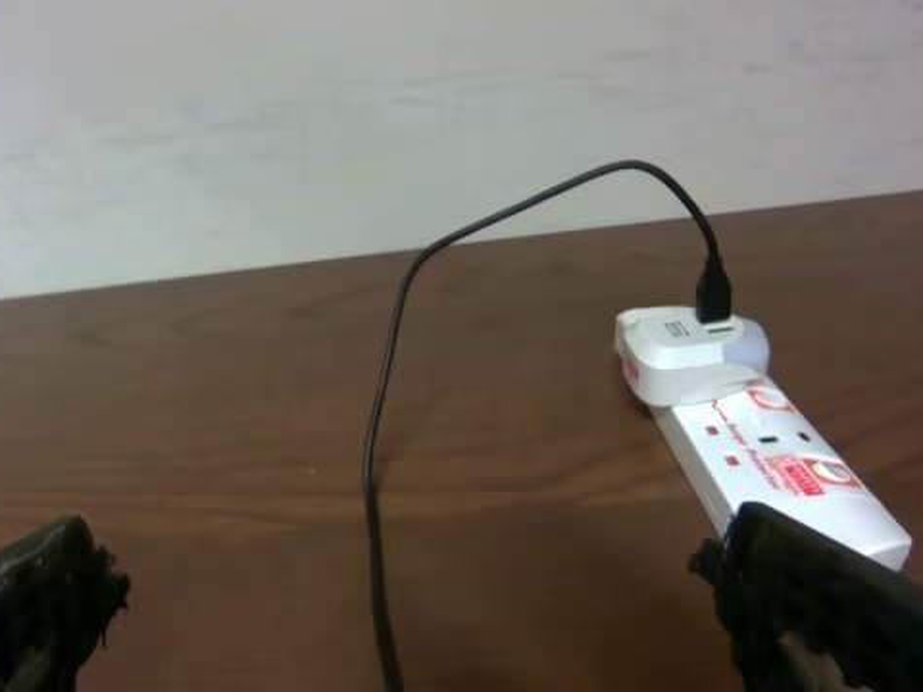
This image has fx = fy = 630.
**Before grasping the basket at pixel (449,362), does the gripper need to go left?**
I can't see the basket here.

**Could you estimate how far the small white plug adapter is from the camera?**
0.317 m

